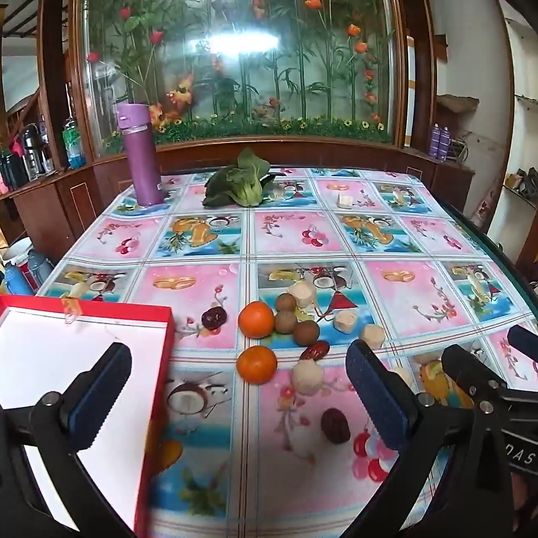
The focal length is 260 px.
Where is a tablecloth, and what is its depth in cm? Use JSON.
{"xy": [398, 290], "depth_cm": 26.7}
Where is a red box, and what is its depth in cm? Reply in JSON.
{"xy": [49, 376], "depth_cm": 18.5}
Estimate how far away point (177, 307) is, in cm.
27.0
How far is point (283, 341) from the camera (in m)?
0.23
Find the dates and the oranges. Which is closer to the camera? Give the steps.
Dates: at (336, 425), depth ≈ 15.9 cm
Oranges: at (256, 319), depth ≈ 21.9 cm
Depths: 15.9 < 21.9
Answer: dates
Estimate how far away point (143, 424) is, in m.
0.16
